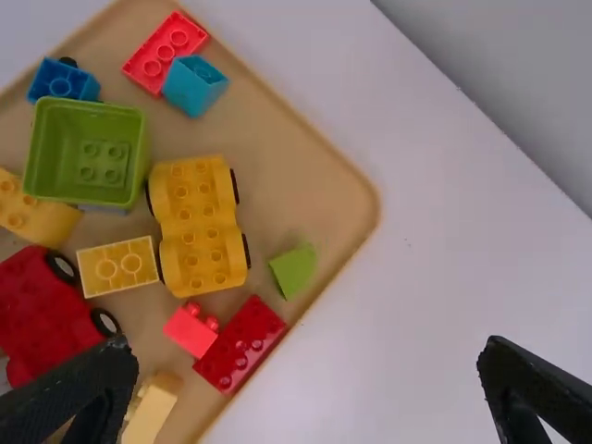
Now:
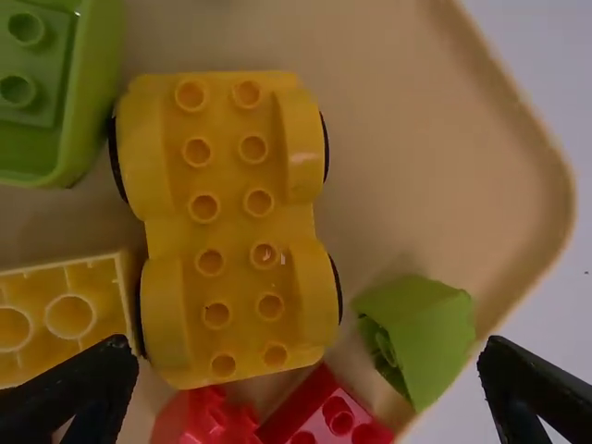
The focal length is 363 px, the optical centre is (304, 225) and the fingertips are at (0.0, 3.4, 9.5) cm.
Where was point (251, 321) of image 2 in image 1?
[207, 263]
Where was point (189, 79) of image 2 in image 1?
[175, 163]
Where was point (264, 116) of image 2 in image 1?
[207, 175]
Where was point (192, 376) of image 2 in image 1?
[184, 290]
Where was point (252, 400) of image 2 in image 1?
[216, 313]
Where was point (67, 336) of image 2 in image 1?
[130, 272]
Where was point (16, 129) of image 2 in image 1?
[110, 189]
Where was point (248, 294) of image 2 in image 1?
[205, 251]
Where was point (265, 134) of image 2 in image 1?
[208, 183]
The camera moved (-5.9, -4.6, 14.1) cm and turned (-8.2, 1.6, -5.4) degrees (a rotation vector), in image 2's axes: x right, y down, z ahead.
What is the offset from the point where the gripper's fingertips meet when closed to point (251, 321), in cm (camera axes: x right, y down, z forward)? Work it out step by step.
In image 1: (207, 263)
Lens distortion: small
With the camera's turn undone = (207, 263) rotated by (8.2, -1.6, 5.4) degrees = (196, 201)
Parallax in y = 201 − 321 = -120 px
Pixels from centre = 201 − 225 = -24 px
Depth = (focal length × move down − pixels from centre × move ahead) ÷ parallax = (363 × (-4.6) − (-24) × 14.1) ÷ (-120) = (-1669.8 − (-338.4)) ÷ (-120) = -1331.4 ÷ (-120) = 11.1 cm
Right of the camera = (x − centre x) × depth ÷ focal length = (251 − 304) × 11.1 ÷ 363 = -1.6 cm
Down from the camera = (y − centre y) × depth ÷ focal length = (321 − 225) × 11.1 ÷ 363 = 2.9 cm
From the fingertips = (right, down, depth) − fingertips = (-1.6, 2.9, 11.1) − (0.0, 3.4, 9.5) = (-1.6, -0.5, 1.6) cm
Between the fingers? no
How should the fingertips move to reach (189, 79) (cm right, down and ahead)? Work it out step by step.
In image 1: (175, 163)
Lens distortion: small
With the camera's turn undone = (175, 163) rotated by (8.2, -1.6, 5.4) degrees = (168, 94)
Parallax in x = 168 − 189 = -21 px
Pixels from centre = 168 − 304 = -136 px
Depth = (focal length × move right − pixels from centre × move ahead) ÷ parallax = (363 × (-5.9) − (-136) × 14.1) ÷ (-21) = (-2141.7 − (-1917.6)) ÷ (-21) = -224.1 ÷ (-21) = 10.7 cm
Right of the camera = (x − centre x) × depth ÷ focal length = (189 − 304) × 10.7 ÷ 363 = -3.4 cm
Down from the camera = (y − centre y) × depth ÷ focal length = (79 − 225) × 10.7 ÷ 363 = -4.3 cm
From the fingertips = (right, down, depth) − fingertips = (-3.4, -4.3, 10.7) − (0.0, 3.4, 9.5) = (-3.4, -7.7, 1.2) cm
Between the fingers? no
